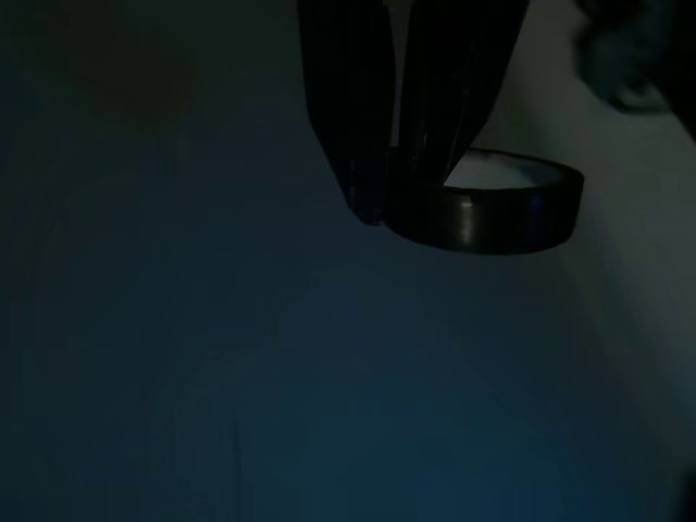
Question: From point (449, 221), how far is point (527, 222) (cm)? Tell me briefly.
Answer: Around 1.4 centimeters, point to point.

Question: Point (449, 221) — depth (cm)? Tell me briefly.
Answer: 8.2 centimeters from the camera.

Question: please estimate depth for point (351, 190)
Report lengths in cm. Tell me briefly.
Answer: 9.0 centimeters, roughly.

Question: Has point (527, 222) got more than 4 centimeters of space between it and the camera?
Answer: Yes

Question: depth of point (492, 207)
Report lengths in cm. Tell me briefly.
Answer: Somewhere near 7.9 centimeters.

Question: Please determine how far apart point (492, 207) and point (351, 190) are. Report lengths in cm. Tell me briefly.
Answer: approx 2.8 centimeters

